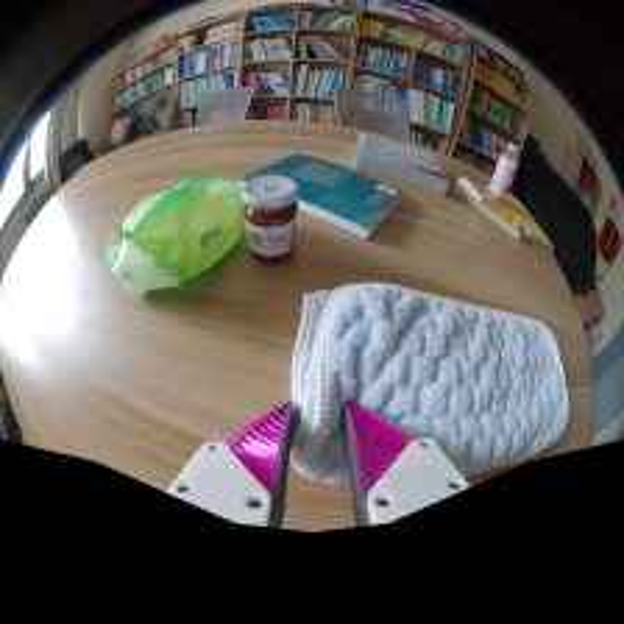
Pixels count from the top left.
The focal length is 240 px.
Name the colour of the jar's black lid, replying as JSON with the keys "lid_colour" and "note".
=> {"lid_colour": "white", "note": "The jar's lid is white or silvery, not black."}
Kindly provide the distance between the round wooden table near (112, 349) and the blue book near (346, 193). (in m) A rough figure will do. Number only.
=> 0.39
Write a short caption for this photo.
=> Gripper reaching for a folded towel
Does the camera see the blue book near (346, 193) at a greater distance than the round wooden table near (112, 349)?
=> Yes.
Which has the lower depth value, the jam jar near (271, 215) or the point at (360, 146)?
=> jam jar near (271, 215)
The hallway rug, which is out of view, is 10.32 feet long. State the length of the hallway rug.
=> The hallway rug is 10.32 feet long.
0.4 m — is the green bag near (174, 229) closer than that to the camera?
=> Yes.
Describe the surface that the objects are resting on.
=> They are resting on a light brown wood-grain table.
